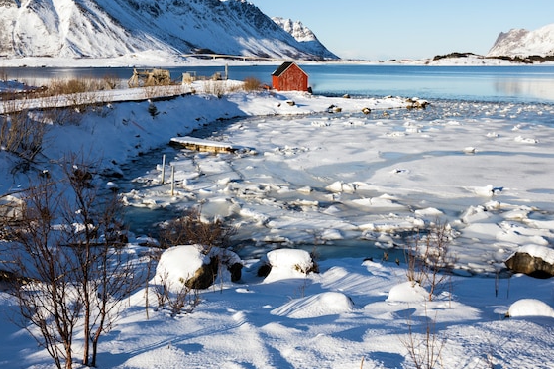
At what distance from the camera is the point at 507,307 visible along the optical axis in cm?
538

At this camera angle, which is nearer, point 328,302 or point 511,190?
point 328,302

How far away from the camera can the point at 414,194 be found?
11663 mm

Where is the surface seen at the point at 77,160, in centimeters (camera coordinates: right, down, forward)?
(-556, -68, 1379)

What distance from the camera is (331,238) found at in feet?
29.1

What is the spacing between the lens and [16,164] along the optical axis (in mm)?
11816

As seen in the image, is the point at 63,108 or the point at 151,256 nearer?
the point at 151,256

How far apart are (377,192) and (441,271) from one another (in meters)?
4.75

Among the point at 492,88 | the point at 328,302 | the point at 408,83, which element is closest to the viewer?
the point at 328,302

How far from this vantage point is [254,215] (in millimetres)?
10159

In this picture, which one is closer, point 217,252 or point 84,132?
point 217,252

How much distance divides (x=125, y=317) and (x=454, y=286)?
4.20m

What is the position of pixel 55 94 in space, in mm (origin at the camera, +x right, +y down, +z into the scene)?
(-8940, -3615, 19920)

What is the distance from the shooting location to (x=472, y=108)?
3401 centimetres

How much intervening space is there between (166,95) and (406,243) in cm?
2008

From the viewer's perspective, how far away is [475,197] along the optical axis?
11340mm

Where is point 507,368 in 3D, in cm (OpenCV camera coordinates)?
(166, 132, 349)

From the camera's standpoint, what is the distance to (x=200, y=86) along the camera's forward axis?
116 ft

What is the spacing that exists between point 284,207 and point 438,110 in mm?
25301

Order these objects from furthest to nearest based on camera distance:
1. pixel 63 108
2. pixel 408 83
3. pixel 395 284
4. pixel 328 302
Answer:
pixel 408 83 > pixel 63 108 > pixel 395 284 > pixel 328 302

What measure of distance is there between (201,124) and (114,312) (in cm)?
2118

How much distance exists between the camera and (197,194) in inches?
469

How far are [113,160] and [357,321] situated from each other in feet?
41.0
